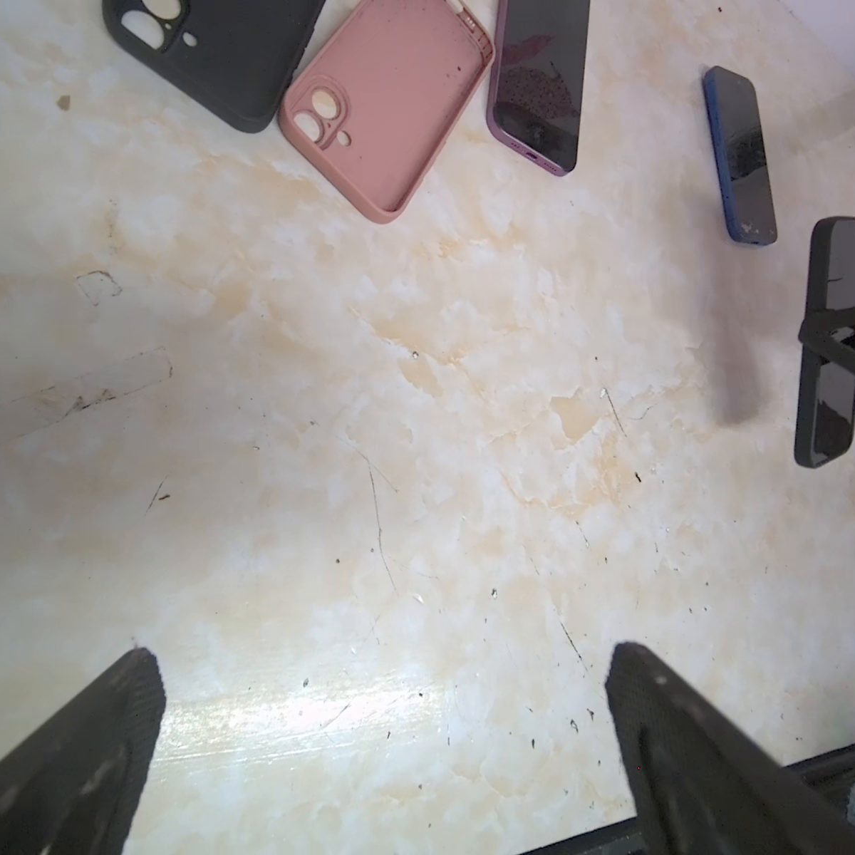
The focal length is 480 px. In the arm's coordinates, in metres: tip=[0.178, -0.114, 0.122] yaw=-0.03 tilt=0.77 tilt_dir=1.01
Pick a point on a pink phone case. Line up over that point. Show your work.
Pink phone case: at (400, 69)
Where the gripper would land: (253, 588)
Error right in the picture ≈ 0.068 m
Error up in the picture ≈ 0.253 m
Picture right, in the arm's axes = (cos(yaw), sin(yaw)) = (cos(-0.03), sin(-0.03)) = (1.000, -0.030)
Picture up, in the arm's axes = (-sin(yaw), cos(yaw)) = (0.030, 1.000)
Move = error right * picture right + error up * picture up = 0.068 * (1.000, -0.030) + 0.253 * (0.030, 1.000) = (0.076, 0.251) m
New position = tip + move = (0.178, -0.114) + (0.076, 0.251) = (0.254, 0.137) m
Length of the move = sqrt(0.076^2 + 0.251^2) = 0.262 m
Lined up to begin with (within 0.02 m)? 0.262 >= 0.02, so no
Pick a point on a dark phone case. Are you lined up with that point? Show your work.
Dark phone case: at (234, 73)
Where the gripper would land: (253, 588)
Error right in the picture ≈ -0.019 m
Error up in the picture ≈ 0.213 m
Picture right, in the arm's axes = (cos(yaw), sin(yaw)) = (cos(-0.03), sin(-0.03)) = (1.000, -0.030)
Picture up, in the arm's axes = (-sin(yaw), cos(yaw)) = (0.030, 1.000)
Move = error right * picture right + error up * picture up = -0.019 * (1.000, -0.030) + 0.213 * (0.030, 1.000) = (-0.013, 0.214) m
New position = tip + move = (0.178, -0.114) + (-0.013, 0.214) = (0.165, 0.100) m
Length of the move = sqrt((-0.013)^2 + 0.214^2) = 0.214 m
Lined up (within 0.02 m)? 0.214 >= 0.02, so no
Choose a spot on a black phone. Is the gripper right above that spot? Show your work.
Black phone: at (841, 236)
Where the gripper would land: (253, 588)
Error right in the picture ≈ 0.339 m
Error up in the picture ≈ 0.183 m
Picture right, in the arm's axes = (cos(yaw), sin(yaw)) = (cos(-0.03), sin(-0.03)) = (1.000, -0.030)
Picture up, in the arm's axes = (-sin(yaw), cos(yaw)) = (0.030, 1.000)
Move = error right * picture right + error up * picture up = 0.339 * (1.000, -0.030) + 0.183 * (0.030, 1.000) = (0.344, 0.173) m
New position = tip + move = (0.178, -0.114) + (0.344, 0.173) = (0.522, 0.059) m
Length of the move = sqrt(0.344^2 + 0.173^2) = 0.385 m
Lined up (within 0.02 m)? 0.385 >= 0.02, so no
